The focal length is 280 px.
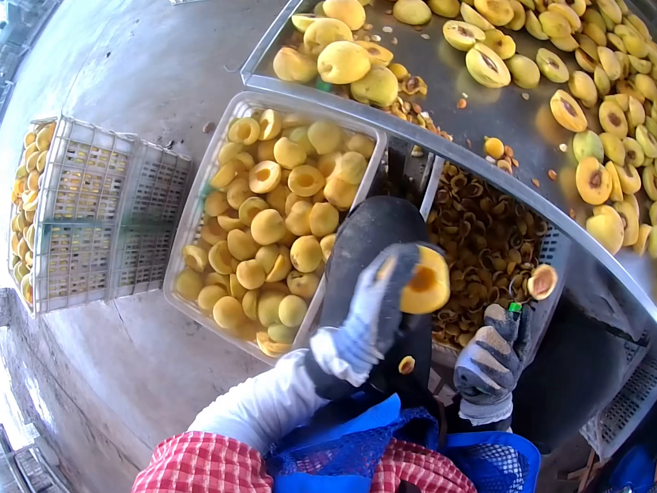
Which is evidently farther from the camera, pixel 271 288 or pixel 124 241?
pixel 124 241

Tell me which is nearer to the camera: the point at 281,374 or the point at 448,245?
the point at 281,374

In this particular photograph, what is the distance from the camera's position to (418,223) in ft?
1.320

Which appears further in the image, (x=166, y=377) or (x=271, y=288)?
(x=166, y=377)

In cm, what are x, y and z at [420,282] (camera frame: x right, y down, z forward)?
(9.4, 3.6, 27.8)

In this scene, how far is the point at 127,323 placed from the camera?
0.947m

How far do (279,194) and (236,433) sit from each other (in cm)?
46.4

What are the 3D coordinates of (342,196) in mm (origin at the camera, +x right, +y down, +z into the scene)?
(27, -94, 534)

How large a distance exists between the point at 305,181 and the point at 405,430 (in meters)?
0.456

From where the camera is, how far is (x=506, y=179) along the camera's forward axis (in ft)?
0.962

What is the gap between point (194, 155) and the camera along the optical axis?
87.4 cm

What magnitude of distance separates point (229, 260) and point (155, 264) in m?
0.452

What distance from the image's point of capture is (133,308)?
3.080 ft

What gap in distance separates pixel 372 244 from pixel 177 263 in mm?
465

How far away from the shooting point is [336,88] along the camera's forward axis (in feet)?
1.199

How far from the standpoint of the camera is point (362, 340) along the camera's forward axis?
27.1 centimetres

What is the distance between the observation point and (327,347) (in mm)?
283

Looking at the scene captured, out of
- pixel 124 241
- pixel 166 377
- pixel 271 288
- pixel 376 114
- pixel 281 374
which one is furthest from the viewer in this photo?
pixel 166 377

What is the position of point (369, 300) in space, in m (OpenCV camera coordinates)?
(0.040, 0.053, 0.276)

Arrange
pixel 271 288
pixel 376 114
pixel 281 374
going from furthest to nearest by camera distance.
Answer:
pixel 271 288 → pixel 376 114 → pixel 281 374

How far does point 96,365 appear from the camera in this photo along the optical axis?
1010mm

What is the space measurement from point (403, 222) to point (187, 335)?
88.7 centimetres

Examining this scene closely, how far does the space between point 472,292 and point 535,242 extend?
21.9 centimetres
